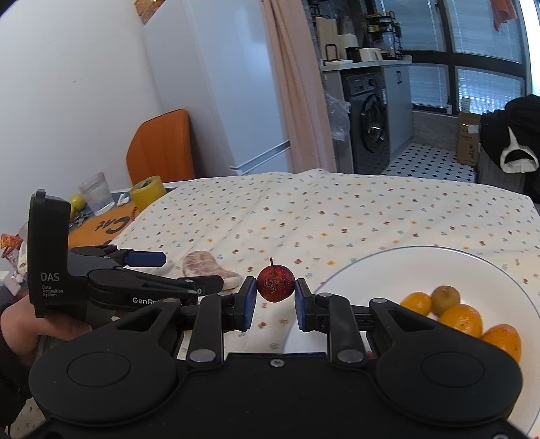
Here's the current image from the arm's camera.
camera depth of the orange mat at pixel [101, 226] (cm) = 49.7
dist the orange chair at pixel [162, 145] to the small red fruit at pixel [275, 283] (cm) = 114.2
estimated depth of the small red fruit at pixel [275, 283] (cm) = 13.4
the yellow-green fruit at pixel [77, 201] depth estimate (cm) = 62.6
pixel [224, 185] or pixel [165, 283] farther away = pixel [224, 185]
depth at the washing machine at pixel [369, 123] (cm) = 154.9
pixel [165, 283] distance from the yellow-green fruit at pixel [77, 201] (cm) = 73.3
